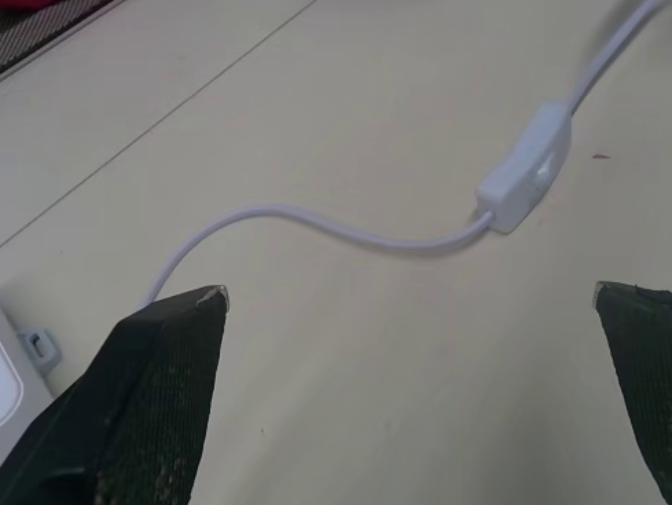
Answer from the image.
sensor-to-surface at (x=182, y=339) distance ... 8 cm.
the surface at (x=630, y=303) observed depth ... 9 cm.
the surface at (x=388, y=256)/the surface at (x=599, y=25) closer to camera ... The surface at (x=388, y=256).
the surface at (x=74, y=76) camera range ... 39 cm.
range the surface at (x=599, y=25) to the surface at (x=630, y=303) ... 25 cm.
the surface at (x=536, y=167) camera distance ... 21 cm.
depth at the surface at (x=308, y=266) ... 23 cm.
